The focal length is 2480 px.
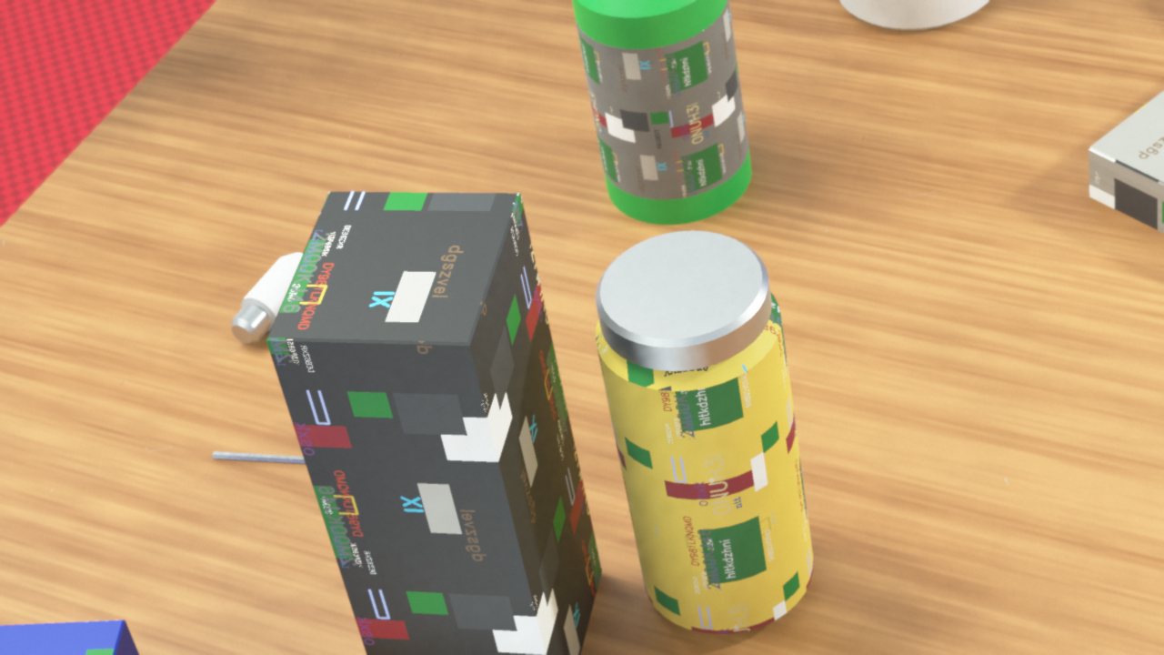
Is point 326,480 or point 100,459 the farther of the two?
point 100,459

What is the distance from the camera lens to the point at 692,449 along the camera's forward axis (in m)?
0.867

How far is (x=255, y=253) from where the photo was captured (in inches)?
45.50

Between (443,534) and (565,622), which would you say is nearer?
(443,534)

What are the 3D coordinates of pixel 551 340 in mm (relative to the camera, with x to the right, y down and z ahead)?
(-11, 5, 890)

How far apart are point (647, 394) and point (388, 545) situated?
0.106 meters

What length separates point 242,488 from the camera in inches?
40.91

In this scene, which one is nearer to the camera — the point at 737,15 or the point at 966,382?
the point at 966,382

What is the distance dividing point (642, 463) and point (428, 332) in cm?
12.0

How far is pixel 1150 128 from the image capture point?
108.0cm

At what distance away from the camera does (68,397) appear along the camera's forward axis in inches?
43.29

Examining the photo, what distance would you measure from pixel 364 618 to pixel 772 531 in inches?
5.98

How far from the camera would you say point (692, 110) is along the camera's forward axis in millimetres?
1084

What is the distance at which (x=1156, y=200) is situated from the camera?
1062 millimetres

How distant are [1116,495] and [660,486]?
0.195 m

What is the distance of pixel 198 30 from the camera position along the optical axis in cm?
130.3

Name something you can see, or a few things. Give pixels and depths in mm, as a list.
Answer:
- jar [705,430]: 861 mm

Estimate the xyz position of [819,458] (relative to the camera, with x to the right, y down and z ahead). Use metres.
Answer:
(0.096, 0.053, 1.001)
